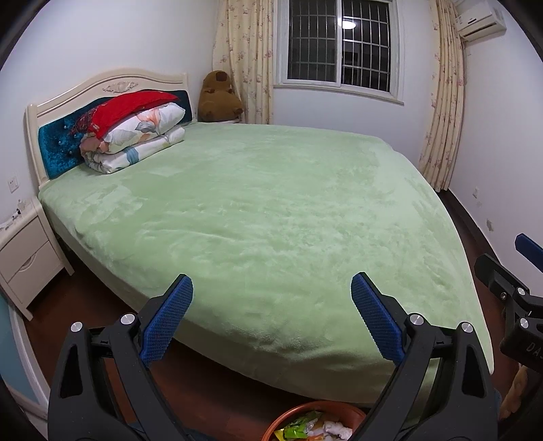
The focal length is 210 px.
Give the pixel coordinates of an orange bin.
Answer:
(292,412)

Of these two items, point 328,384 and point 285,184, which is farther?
point 285,184

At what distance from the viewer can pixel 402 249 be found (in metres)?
0.36

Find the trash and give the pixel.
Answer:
(314, 429)

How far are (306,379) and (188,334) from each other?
0.741 ft

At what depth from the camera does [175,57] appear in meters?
1.52

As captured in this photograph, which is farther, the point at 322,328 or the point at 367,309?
the point at 322,328

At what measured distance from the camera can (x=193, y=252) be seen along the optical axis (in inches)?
14.27

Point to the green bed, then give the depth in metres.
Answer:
(272, 217), 0.466 metres

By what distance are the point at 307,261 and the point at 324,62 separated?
266.7 cm

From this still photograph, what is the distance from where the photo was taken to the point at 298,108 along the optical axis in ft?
7.30

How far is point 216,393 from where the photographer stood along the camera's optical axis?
0.49 m

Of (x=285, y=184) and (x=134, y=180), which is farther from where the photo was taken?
(x=134, y=180)

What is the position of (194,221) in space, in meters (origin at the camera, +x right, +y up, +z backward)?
(-0.181, -0.002, -0.454)

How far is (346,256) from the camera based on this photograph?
13.90 inches

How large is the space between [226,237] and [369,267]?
271 millimetres

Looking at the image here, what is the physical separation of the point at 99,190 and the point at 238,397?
3.111 feet

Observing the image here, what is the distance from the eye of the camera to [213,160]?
87.1 centimetres

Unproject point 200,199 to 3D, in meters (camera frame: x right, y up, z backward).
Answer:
(-0.202, 0.059, -0.550)

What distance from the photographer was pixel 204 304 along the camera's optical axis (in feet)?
0.94
